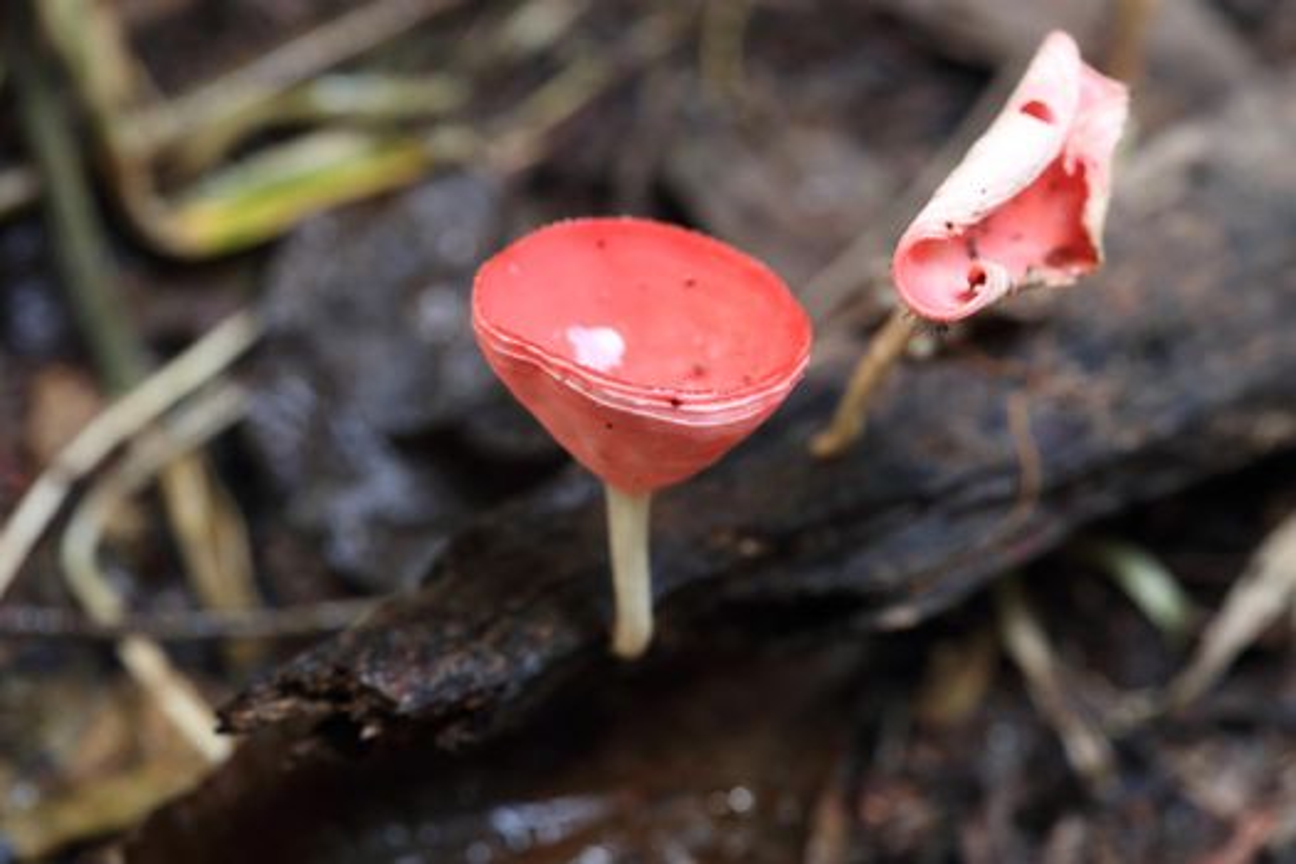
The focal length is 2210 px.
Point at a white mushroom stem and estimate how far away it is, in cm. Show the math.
Pixel: (630, 571)
Endpoints: (628, 492), (633, 657)
Span in pixels = √((633 − 628)² + (657 − 492)²) = 165 px
Physical span ≈ 1.6 cm
Distance = focal length × physical span / span in pixels = 2210 × 1.6 / 165 = 21.4 cm
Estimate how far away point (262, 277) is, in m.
0.318
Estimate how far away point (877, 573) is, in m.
0.244
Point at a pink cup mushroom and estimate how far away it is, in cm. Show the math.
Pixel: (640, 361)
Endpoints: (606, 218), (645, 648)
Span in pixels = √((645 − 606)² + (648 − 218)²) = 432 px
Physical span ≈ 4.0 cm
Distance = focal length × physical span / span in pixels = 2210 × 4.0 / 432 = 20.5 cm
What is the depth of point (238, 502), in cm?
29.9
